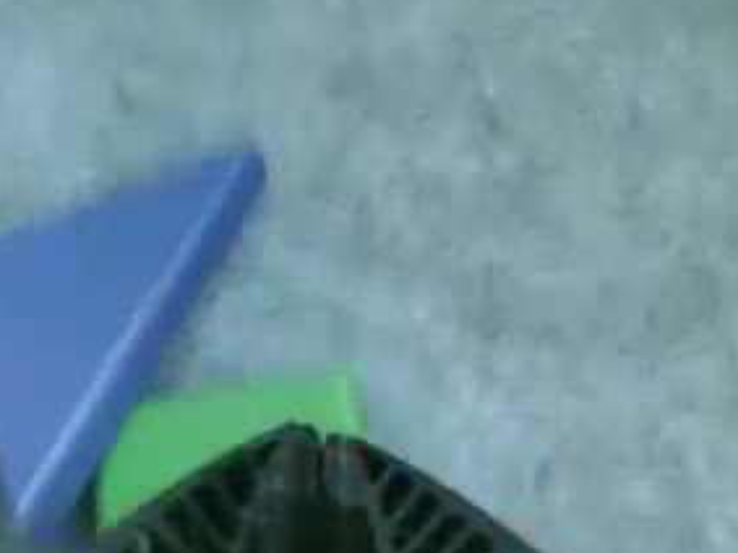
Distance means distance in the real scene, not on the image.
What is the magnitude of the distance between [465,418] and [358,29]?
0.069m

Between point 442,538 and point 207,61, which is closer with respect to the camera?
point 442,538

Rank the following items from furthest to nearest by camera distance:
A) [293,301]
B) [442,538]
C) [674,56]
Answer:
1. [674,56]
2. [293,301]
3. [442,538]

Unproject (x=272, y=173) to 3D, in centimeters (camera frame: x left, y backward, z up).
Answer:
(1.5, -18.3, 1.6)

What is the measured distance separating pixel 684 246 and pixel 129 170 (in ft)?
0.283

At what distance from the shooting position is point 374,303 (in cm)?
17.4

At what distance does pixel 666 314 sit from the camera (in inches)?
6.84

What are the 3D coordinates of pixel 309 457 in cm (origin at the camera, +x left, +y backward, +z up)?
(0.6, -12.0, -1.8)

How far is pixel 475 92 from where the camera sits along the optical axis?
190mm

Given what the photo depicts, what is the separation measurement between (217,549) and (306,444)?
0.056 ft

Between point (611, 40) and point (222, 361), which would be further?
point (611, 40)

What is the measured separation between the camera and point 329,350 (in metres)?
0.171

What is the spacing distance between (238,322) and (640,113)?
7.3 cm

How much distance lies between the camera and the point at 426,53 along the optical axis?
0.635 feet

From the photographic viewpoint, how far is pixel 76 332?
15.5cm

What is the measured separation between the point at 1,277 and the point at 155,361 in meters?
0.024

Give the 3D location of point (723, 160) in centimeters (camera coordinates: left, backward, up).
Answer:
(-5.6, -18.5, 1.8)

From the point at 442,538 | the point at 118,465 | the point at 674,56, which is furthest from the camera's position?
the point at 674,56

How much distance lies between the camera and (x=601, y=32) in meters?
0.196

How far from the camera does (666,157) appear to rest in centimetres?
18.5

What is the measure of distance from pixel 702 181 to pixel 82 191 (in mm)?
97

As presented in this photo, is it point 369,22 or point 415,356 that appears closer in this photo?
point 415,356

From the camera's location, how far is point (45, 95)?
18.8 centimetres
